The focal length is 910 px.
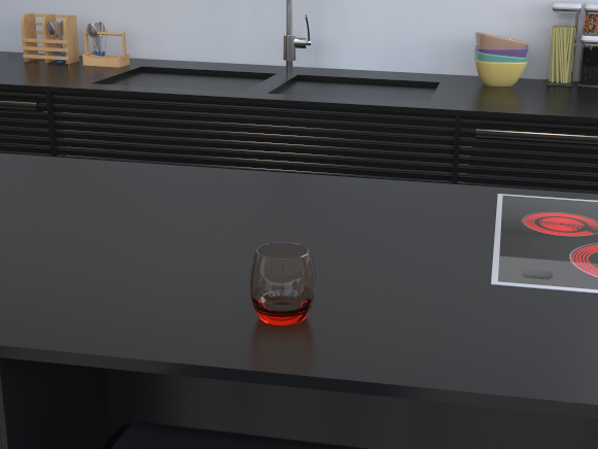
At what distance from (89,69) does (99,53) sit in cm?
19

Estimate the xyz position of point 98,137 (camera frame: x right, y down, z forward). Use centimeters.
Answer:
(-71, -31, 331)

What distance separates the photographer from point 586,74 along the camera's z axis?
3.47m

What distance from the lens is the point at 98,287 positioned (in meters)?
1.46

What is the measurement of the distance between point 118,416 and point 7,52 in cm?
290

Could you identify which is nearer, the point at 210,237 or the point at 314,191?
the point at 210,237

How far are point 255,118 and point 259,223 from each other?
142 cm

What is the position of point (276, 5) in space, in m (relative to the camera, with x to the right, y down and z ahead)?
(-0.09, -0.91, 3.84)

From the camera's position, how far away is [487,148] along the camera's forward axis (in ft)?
9.84

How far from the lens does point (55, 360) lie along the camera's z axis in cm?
125

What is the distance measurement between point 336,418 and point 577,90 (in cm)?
228

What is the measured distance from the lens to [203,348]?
125 centimetres

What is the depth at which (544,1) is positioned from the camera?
11.8ft

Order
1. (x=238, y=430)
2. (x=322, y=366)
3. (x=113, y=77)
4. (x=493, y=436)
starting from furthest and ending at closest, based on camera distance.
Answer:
1. (x=113, y=77)
2. (x=238, y=430)
3. (x=493, y=436)
4. (x=322, y=366)

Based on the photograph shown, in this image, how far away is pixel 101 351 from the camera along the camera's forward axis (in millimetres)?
1243

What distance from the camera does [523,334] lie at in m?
1.29

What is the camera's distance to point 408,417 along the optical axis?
1521 millimetres

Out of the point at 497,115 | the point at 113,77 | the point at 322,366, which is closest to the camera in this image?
the point at 322,366

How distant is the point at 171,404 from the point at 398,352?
0.54 m

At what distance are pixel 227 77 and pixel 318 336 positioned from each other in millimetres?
2515

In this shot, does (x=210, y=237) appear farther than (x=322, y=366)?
Yes

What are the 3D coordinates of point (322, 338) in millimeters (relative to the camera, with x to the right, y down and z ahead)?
(34, 160, 1283)

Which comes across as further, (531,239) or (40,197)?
(40,197)
